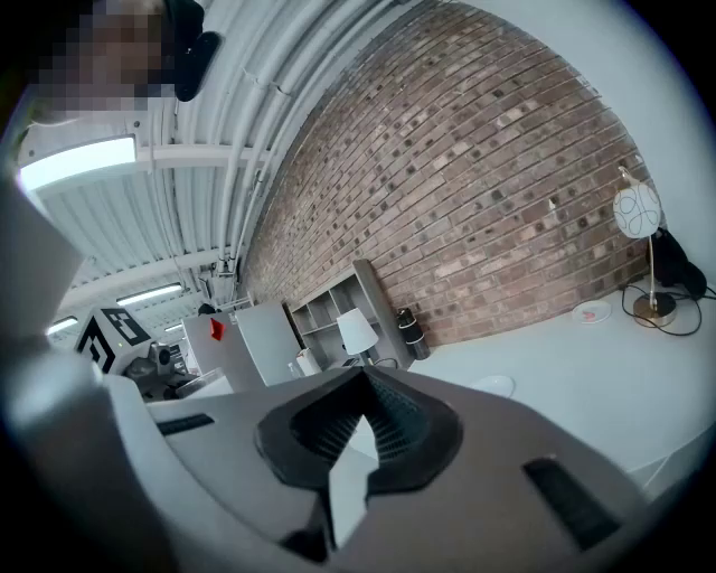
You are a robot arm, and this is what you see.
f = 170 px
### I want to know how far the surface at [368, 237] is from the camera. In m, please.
0.907 meters

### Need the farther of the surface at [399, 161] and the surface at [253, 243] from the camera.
the surface at [253, 243]

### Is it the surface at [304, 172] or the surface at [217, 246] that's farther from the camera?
the surface at [217, 246]

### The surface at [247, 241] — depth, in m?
2.281 meters

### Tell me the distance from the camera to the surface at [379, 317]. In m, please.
0.827 meters

